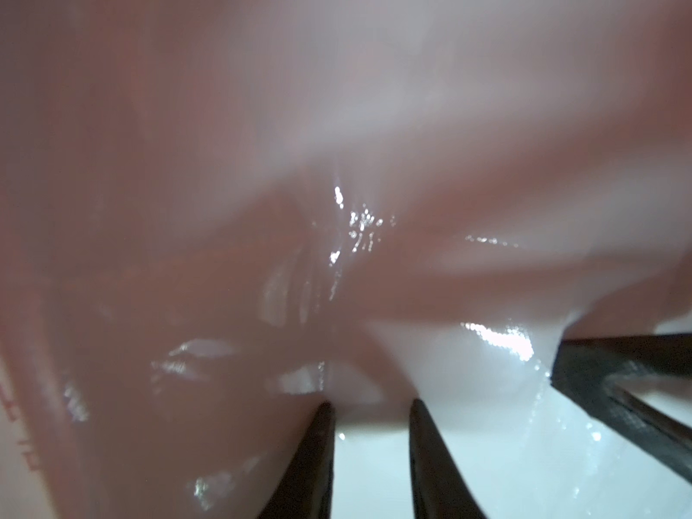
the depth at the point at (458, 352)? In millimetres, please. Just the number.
90
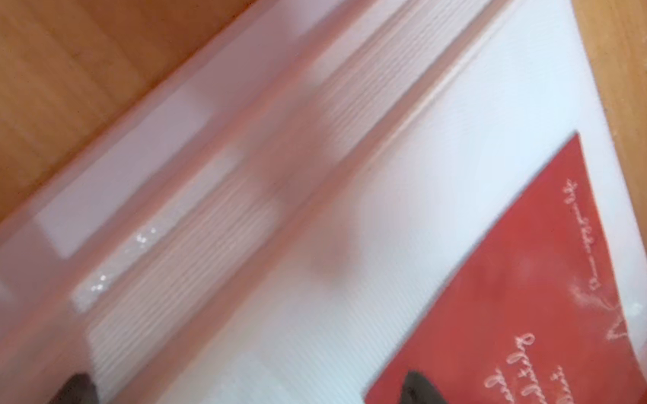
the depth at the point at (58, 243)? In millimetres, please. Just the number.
93
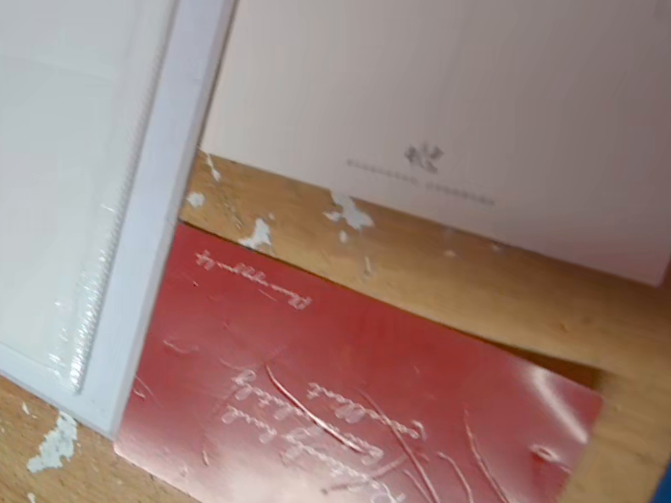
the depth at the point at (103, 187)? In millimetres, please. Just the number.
217
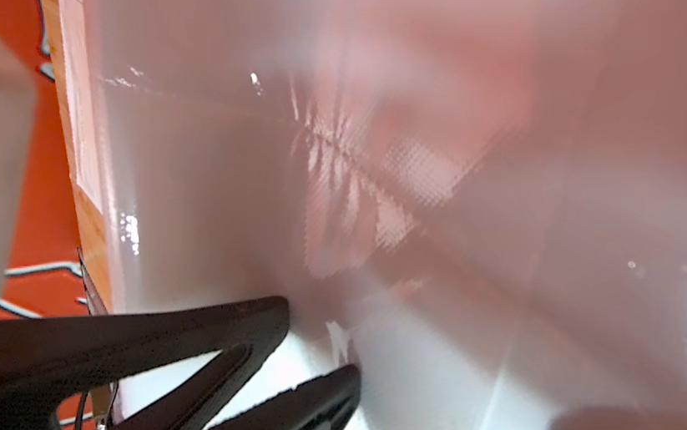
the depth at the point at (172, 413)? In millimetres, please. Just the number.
145
